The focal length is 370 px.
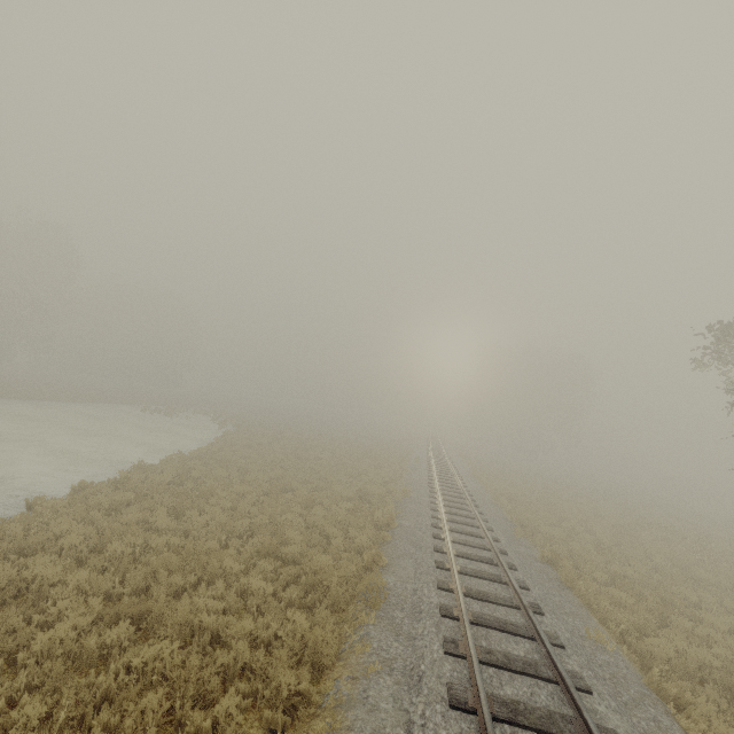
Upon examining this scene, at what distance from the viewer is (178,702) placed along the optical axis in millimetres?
5129

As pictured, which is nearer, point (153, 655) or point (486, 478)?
point (153, 655)

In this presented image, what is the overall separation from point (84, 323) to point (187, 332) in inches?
553

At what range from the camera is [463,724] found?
5168 millimetres

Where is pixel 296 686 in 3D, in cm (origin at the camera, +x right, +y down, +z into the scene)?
(-108, 490, 563)

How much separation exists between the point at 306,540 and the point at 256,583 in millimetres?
3205

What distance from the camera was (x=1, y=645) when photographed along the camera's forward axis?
18.1 ft

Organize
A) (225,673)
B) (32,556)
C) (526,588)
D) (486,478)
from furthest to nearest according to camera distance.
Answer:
1. (486,478)
2. (526,588)
3. (32,556)
4. (225,673)

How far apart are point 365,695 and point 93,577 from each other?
5.79m

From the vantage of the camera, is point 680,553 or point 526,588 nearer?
point 526,588

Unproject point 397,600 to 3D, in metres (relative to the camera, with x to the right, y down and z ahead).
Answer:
(0.70, 5.38, 8.46)

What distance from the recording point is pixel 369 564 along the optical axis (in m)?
10.1

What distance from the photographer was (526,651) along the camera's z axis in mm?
7109

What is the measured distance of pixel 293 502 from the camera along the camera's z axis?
588 inches

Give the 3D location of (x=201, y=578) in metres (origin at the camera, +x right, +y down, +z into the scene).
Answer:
(-3.80, 4.85, 8.41)

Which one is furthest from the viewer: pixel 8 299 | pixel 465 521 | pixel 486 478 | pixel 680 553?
pixel 8 299

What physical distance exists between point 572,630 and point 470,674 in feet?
13.2

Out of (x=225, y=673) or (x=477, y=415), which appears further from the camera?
(x=477, y=415)

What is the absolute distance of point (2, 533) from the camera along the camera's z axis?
8.66 m
